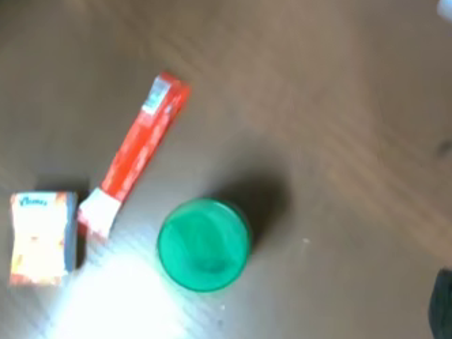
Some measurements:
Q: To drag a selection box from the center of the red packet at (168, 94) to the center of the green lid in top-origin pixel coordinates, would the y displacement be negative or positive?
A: positive
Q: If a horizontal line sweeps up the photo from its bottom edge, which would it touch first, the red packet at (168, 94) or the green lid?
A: the green lid
